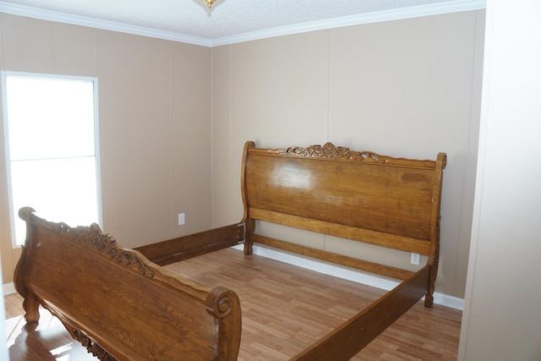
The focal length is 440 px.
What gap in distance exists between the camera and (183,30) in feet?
14.1

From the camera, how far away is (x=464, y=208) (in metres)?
3.30

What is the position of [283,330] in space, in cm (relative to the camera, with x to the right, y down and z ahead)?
(9, 103, 302)

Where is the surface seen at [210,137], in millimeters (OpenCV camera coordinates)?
(-679, -491, 5008)

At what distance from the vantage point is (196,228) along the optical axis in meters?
4.97

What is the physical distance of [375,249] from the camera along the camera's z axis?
12.4 ft

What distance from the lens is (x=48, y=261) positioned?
2.83 meters

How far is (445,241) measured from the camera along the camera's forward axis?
3.41 m

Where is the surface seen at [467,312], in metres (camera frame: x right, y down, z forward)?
(0.51, 0.34, 1.14)

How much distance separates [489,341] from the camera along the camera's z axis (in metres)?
1.11

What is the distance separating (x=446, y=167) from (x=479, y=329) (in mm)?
2437

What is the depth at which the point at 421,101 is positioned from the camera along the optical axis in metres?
3.45

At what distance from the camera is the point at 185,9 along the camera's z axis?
3477 mm

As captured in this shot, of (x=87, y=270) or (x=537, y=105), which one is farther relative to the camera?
(x=87, y=270)

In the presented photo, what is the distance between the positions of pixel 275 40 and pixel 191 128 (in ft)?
4.31

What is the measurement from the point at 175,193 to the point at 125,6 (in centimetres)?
199

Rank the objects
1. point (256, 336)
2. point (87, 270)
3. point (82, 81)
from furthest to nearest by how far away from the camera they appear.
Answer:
1. point (82, 81)
2. point (256, 336)
3. point (87, 270)

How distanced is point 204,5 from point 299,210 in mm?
1937

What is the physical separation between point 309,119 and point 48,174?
2387mm

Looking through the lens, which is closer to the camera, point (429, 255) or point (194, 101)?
point (429, 255)

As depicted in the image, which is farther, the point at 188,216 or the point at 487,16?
the point at 188,216

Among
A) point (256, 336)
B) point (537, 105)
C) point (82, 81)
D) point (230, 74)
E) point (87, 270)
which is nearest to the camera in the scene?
point (537, 105)

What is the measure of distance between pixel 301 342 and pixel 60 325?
1.68m
